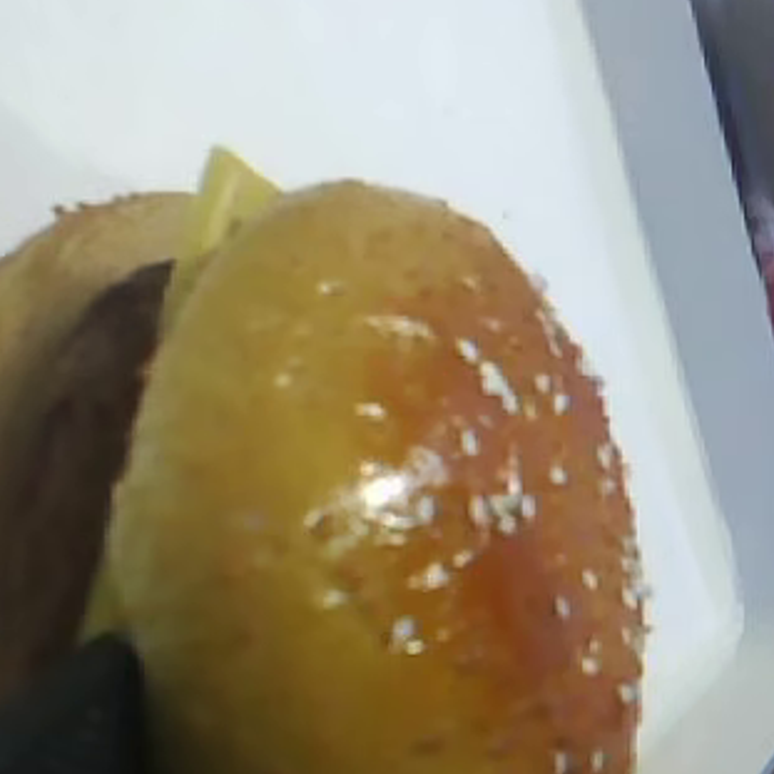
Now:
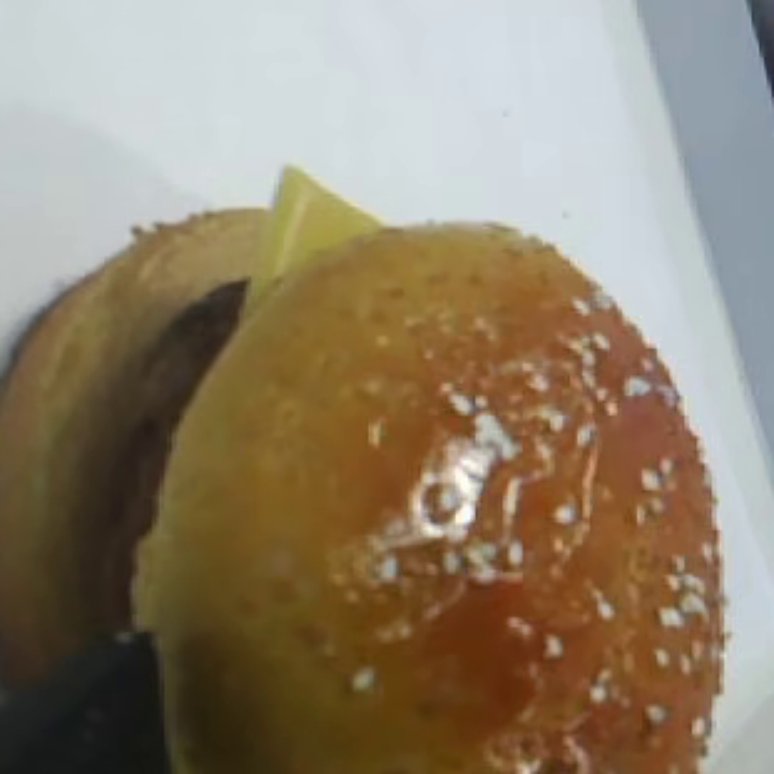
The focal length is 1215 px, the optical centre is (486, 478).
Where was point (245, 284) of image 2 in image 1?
[170, 265]
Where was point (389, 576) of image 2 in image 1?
moved
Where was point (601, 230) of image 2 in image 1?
[540, 223]
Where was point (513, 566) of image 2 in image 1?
moved
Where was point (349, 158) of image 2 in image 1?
[284, 142]
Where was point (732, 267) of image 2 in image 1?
[672, 265]
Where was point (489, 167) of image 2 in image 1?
[427, 157]
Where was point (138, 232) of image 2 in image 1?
[60, 211]
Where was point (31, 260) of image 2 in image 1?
out of view
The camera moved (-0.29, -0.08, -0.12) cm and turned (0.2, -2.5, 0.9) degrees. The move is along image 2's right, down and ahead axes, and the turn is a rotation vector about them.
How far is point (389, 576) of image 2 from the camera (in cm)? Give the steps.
Same point in image 1: it moved, so can't triangulate
Estimated depth ≈ 12.0 cm
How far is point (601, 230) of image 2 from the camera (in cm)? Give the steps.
Same point in image 1: (540, 223)
Lens distortion: small
Without the rotation = (540, 223) rotated by (-0.2, 2.5, -0.9) degrees = (589, 225)
Disparity in x = 589 - 601 = -12 px
Pixels from centre = 589 - 486 = 103 px
Depth = (focal length × move right - pixels from centre × move ahead) / disparity = (1215 × (-0.29) - 103 × (-0.12)) / (-12) = (-352.35 - (-12.36)) / (-12) = -339.99 / (-12) = 28.3 cm
